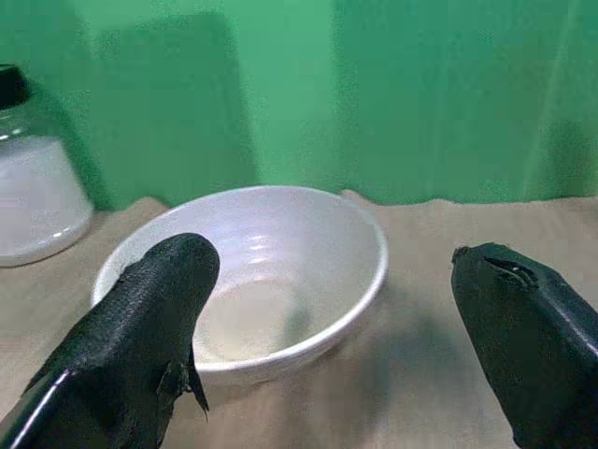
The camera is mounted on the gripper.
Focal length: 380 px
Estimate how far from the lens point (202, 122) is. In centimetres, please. ~34.6 cm
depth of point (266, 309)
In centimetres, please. ~25.2 cm
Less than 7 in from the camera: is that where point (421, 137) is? no
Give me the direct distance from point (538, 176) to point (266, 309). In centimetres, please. ~26.4 cm
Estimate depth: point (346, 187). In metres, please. ~0.361 m
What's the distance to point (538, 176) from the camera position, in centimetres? ~33.2 cm
